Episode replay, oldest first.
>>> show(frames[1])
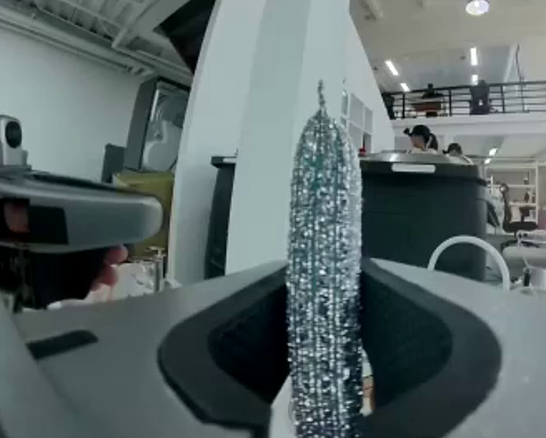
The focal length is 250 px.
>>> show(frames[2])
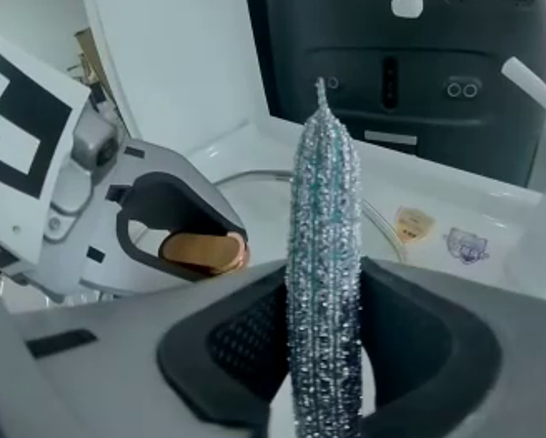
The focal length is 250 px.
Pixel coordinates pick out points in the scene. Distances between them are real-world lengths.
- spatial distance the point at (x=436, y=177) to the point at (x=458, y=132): 0.18 m
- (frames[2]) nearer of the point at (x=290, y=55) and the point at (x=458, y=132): the point at (x=458, y=132)
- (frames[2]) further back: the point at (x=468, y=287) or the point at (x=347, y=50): the point at (x=347, y=50)
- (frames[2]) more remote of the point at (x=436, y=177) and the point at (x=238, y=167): the point at (x=238, y=167)
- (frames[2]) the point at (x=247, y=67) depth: 0.41 m
